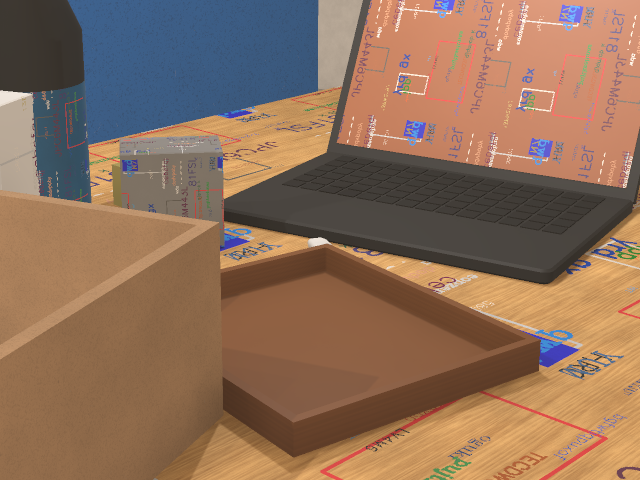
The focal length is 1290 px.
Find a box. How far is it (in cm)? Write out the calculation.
Position in the image: (174, 177)
Endpoints: (121, 194), (223, 191)
Span in pixels = sqrt((223 - 121)**2 + (194 - 191)**2) = 102 px
True span ~ 8.0 cm
Depth = focal length * true span / span in pixels = 1290 * 8.0 / 102 = 101.2 cm
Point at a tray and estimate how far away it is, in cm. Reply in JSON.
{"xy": [350, 347], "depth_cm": 84.5}
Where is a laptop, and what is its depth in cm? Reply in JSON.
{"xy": [473, 137], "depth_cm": 119.9}
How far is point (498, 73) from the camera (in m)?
1.20
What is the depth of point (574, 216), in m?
1.07
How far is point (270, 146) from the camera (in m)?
1.33
